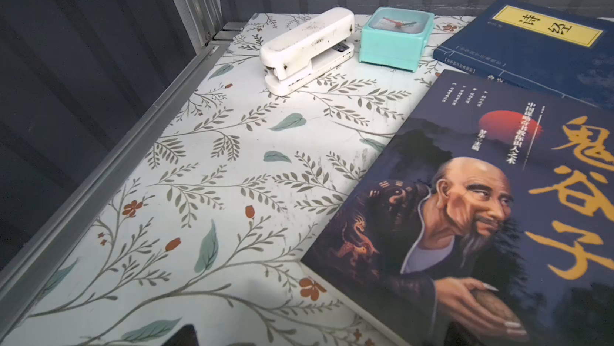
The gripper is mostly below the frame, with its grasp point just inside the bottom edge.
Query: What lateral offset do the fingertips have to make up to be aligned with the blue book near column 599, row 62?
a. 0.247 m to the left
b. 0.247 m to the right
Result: b
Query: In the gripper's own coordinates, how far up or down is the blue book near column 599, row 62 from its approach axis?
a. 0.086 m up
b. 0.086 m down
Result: a
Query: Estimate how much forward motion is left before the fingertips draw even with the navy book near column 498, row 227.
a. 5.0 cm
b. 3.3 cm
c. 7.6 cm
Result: a
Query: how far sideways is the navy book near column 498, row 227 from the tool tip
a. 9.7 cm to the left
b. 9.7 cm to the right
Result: b
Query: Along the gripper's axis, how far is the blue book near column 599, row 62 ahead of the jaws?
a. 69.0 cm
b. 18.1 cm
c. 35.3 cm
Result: b
